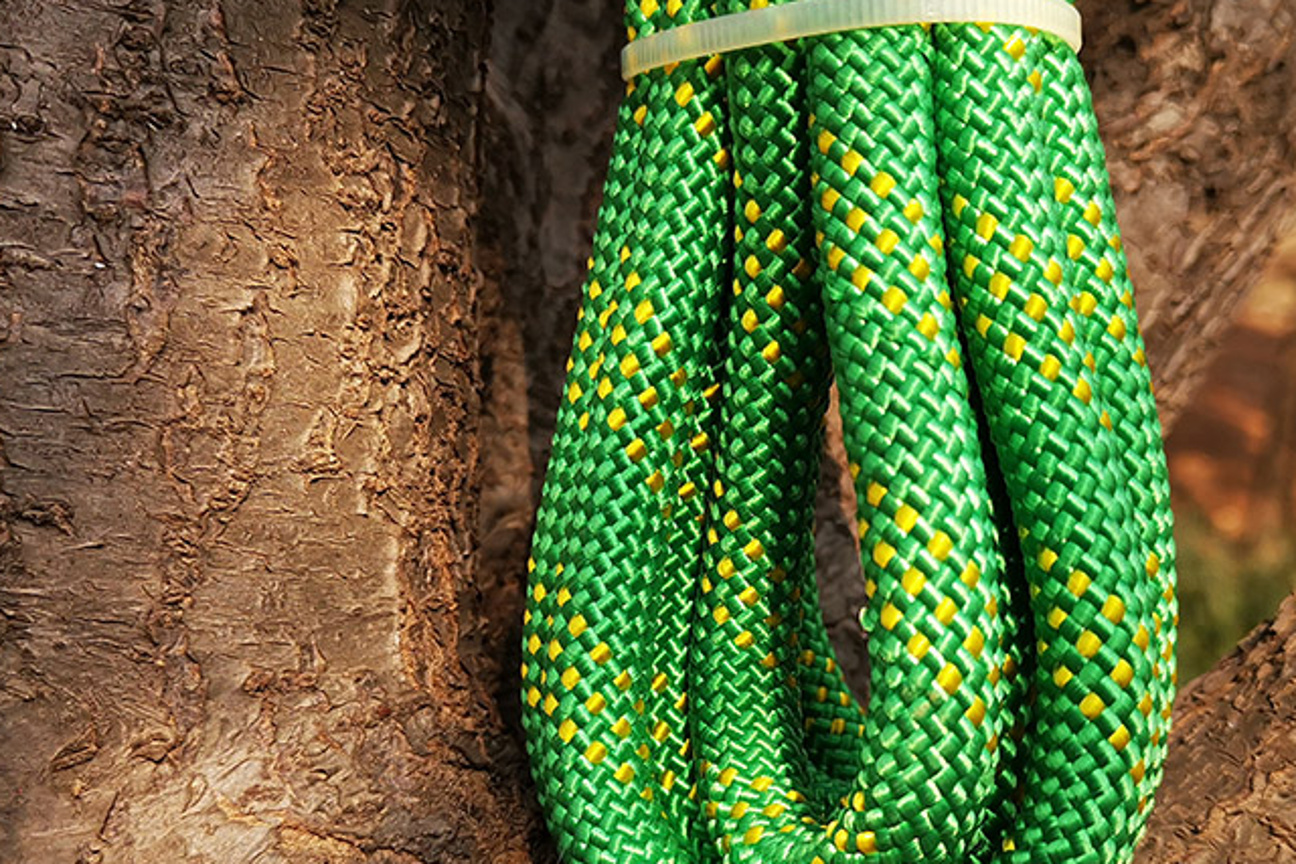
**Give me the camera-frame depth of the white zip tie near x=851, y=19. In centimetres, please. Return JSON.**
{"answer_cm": 21.5}

